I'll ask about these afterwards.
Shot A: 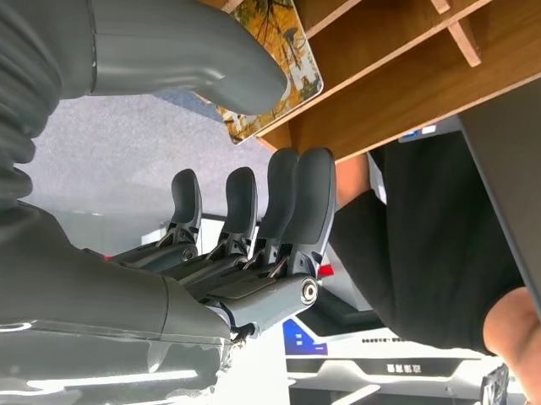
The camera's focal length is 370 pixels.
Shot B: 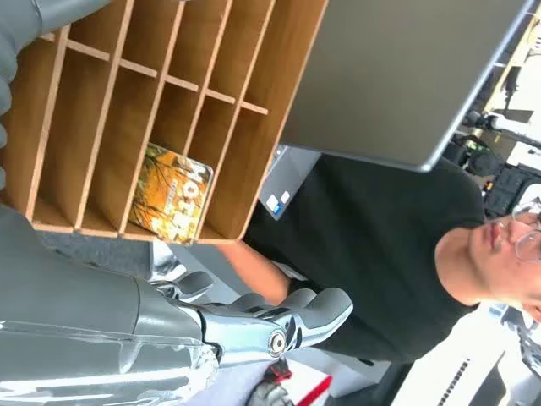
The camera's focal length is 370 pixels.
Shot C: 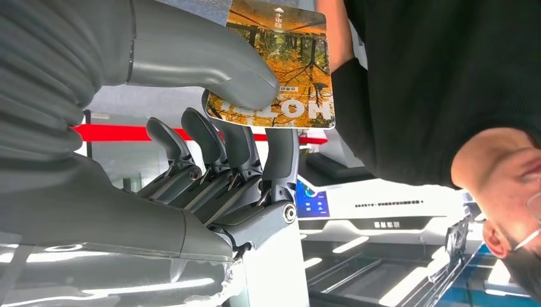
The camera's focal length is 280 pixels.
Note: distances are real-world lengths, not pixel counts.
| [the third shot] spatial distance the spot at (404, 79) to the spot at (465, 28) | 5.2 inches |
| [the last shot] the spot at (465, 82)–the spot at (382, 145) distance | 7.5 inches |
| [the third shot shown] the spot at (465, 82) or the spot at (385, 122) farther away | the spot at (385, 122) |
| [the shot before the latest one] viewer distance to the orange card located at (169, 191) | 8.8 inches |
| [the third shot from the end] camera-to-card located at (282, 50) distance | 5.4 inches |
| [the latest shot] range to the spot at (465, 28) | 20.1 inches |
